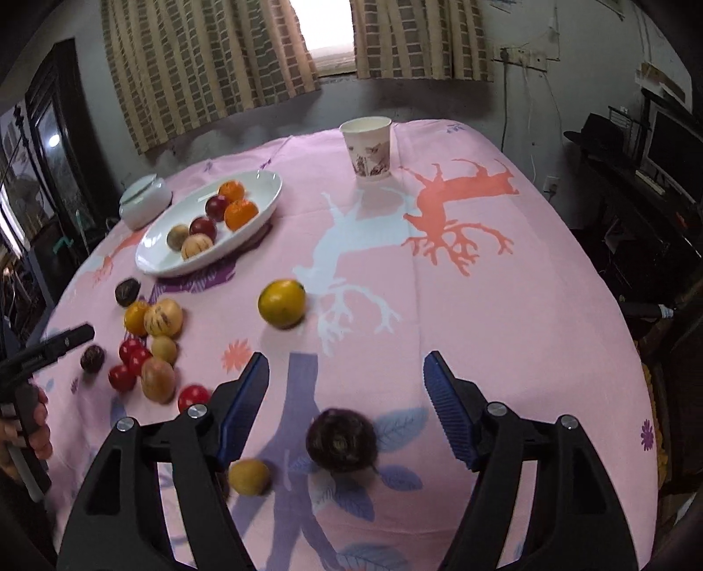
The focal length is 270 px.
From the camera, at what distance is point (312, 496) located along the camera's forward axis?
0.13m

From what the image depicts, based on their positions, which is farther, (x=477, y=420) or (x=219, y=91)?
(x=219, y=91)

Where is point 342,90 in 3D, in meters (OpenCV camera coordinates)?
(-0.024, -0.740, 0.826)

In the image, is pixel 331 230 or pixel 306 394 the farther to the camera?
pixel 331 230

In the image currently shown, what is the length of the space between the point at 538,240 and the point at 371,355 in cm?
20.1

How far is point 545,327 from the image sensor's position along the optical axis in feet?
0.55

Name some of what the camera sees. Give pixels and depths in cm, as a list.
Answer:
- dark fruit (342, 440): 13.9 cm

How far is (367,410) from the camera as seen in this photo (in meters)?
0.17

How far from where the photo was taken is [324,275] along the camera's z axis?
257 mm

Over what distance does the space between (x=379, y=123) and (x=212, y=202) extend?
27.0 centimetres

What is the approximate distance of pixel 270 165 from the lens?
473 mm

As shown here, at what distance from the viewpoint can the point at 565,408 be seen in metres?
0.13

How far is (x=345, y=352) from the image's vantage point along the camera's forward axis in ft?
0.65

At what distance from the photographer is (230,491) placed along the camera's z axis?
0.441 feet

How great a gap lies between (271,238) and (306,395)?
0.20 meters

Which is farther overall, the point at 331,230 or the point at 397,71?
the point at 397,71

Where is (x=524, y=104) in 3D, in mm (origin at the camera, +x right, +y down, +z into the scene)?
(702, -729, 719)

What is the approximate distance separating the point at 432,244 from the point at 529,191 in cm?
18.8
